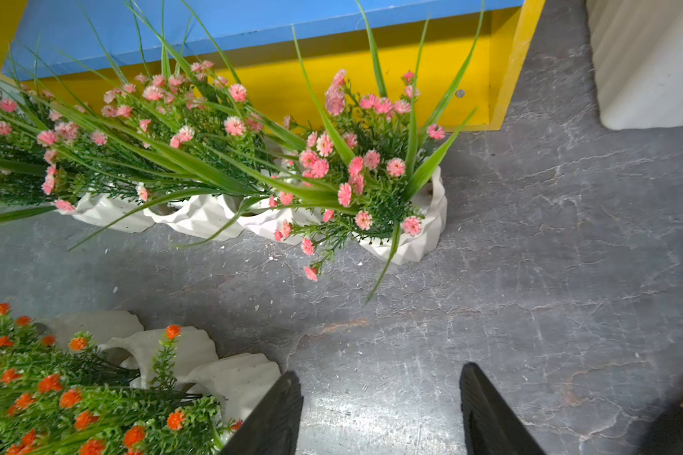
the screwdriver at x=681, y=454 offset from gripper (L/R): 210 millimeters to the right
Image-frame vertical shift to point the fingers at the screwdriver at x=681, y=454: Down
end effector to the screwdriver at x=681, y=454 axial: 46 millimeters
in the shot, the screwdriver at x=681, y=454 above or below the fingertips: Below
